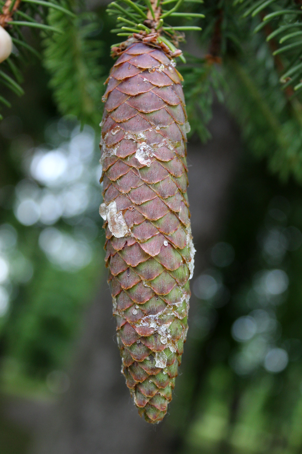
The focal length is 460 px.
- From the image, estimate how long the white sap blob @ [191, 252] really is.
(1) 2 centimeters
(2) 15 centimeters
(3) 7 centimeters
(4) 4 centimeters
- 1
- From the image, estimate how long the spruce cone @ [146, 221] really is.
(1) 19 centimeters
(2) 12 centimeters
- 2
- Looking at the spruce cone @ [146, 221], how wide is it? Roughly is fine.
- 3 centimeters
